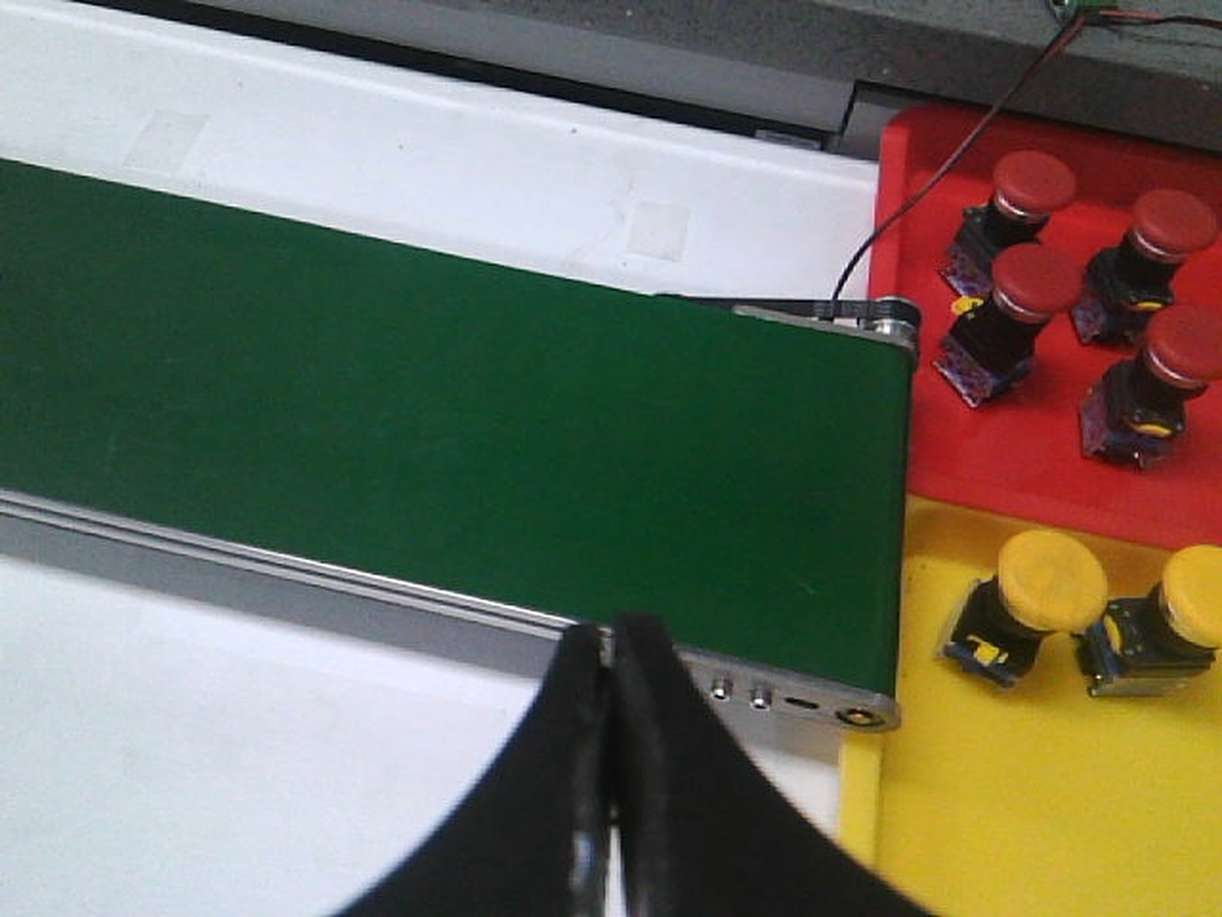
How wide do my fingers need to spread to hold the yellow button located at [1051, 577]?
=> Approx. 3.6 cm
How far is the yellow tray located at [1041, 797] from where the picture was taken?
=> Approx. 36.3 cm
